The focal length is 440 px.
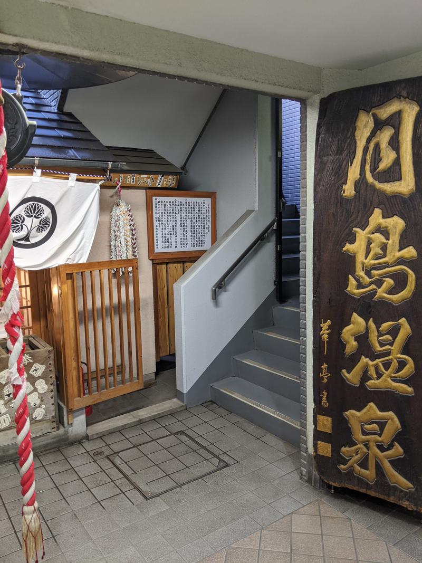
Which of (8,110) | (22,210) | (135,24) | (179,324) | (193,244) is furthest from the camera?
(193,244)

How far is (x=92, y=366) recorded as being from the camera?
219 inches

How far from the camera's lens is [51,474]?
402 cm

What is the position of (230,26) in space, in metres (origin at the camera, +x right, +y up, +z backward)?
(0.11, 1.47, -2.54)

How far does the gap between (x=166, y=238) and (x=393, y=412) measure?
380 centimetres

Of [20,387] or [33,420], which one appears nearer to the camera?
[20,387]

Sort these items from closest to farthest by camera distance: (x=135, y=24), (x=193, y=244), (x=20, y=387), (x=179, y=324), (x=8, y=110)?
1. (x=20, y=387)
2. (x=8, y=110)
3. (x=135, y=24)
4. (x=179, y=324)
5. (x=193, y=244)

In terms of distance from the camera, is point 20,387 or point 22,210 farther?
point 22,210

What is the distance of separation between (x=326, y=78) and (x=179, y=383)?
3.68 m

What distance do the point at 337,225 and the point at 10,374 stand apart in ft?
7.91

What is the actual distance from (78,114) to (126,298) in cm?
249

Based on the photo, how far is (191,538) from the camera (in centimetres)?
315

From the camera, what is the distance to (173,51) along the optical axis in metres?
2.64

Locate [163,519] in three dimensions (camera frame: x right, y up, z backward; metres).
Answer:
(-0.37, -1.83, -3.38)

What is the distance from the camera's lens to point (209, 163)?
638 cm

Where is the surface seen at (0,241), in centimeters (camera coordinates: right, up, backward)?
(-76, 14, -159)

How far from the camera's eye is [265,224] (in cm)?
579

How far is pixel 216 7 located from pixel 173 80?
377 centimetres

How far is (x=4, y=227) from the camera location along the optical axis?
1593mm

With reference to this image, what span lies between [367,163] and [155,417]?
3590 millimetres

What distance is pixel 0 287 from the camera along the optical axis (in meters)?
4.69

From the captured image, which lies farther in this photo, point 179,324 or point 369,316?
point 179,324

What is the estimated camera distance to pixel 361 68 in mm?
3365
